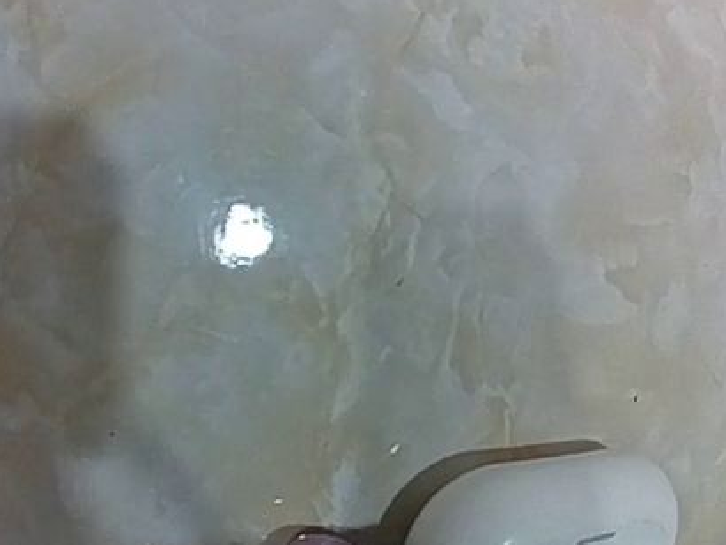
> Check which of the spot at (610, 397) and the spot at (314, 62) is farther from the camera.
spot at (610, 397)
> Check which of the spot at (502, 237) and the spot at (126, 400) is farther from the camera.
spot at (502, 237)
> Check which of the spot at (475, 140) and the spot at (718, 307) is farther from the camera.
spot at (718, 307)
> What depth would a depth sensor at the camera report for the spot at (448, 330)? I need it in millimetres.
114
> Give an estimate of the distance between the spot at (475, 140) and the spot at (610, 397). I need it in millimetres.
67
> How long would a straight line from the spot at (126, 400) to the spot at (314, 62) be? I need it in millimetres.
66
